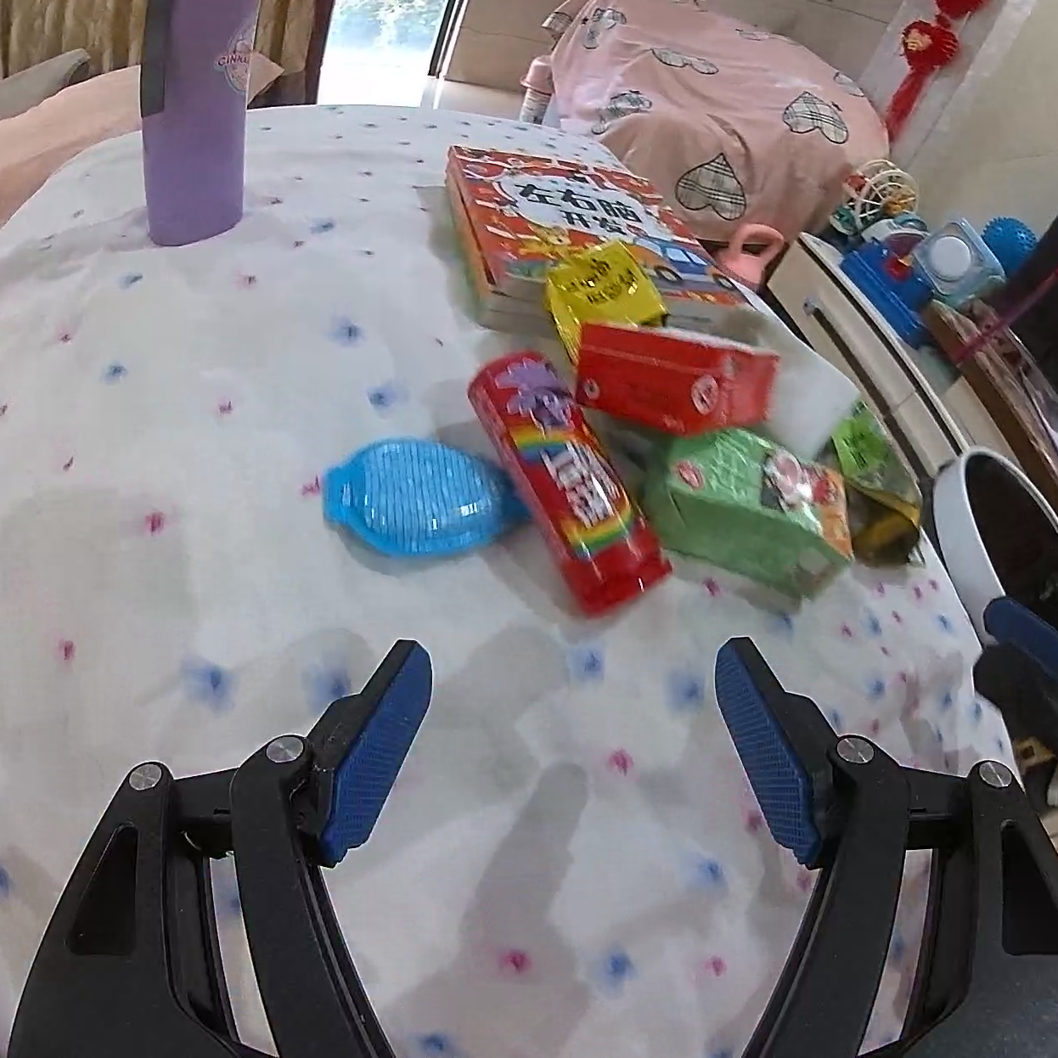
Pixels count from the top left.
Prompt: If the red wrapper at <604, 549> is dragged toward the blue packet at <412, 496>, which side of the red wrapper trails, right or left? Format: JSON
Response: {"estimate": "right"}

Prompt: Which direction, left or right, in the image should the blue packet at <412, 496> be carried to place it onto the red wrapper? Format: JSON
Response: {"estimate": "right"}

